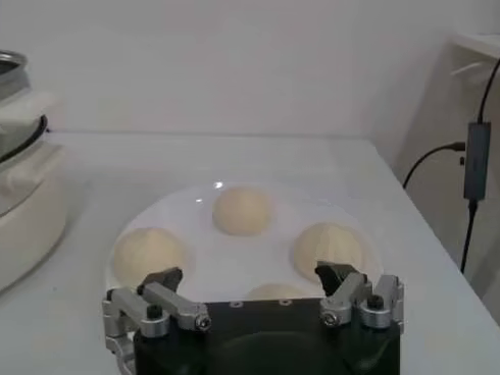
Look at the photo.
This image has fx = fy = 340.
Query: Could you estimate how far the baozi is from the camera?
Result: 48.5 cm
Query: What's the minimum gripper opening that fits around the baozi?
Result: 8.6 cm
